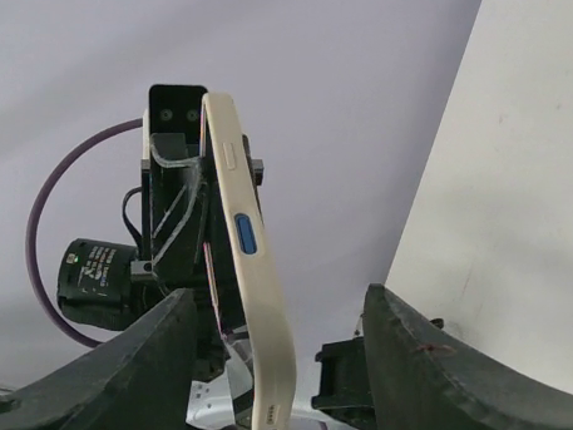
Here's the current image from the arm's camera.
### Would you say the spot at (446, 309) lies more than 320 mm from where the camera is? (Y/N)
Y

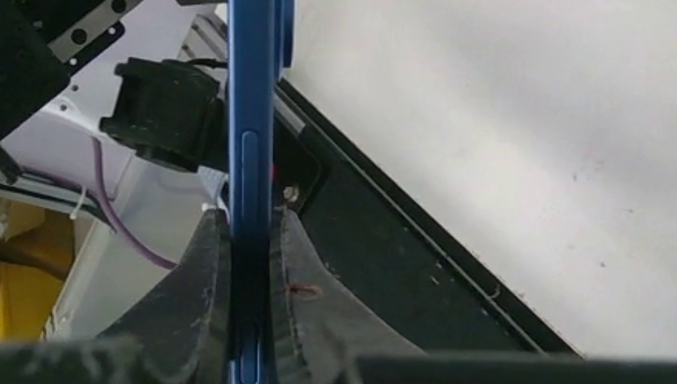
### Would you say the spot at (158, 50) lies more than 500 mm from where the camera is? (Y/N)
Y

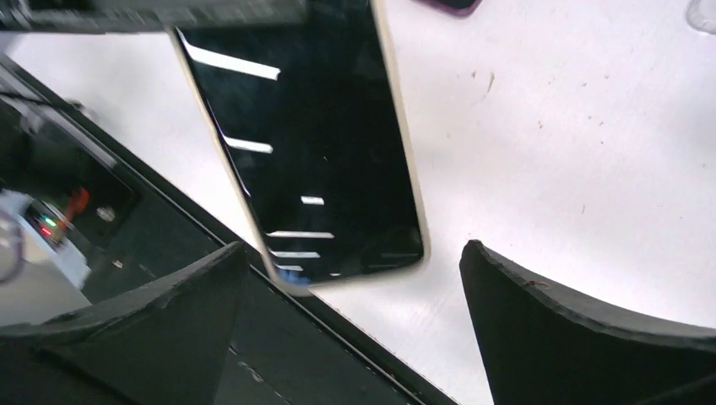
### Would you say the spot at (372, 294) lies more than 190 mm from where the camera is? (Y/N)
Y

